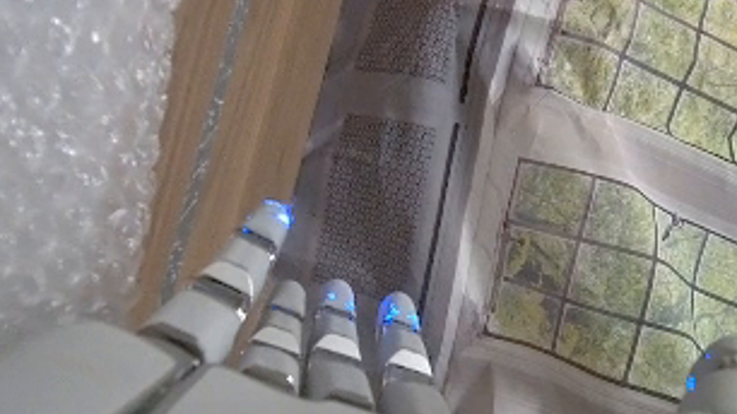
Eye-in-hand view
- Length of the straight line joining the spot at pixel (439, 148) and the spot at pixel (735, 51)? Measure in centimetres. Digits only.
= 30.1
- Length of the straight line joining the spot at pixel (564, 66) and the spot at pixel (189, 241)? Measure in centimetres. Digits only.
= 37.5
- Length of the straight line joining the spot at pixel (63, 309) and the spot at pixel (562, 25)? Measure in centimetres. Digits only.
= 48.8
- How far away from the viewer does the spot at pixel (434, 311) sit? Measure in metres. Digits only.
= 0.521
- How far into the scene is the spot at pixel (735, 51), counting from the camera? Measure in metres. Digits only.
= 0.519
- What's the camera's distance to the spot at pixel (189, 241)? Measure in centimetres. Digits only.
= 30.8
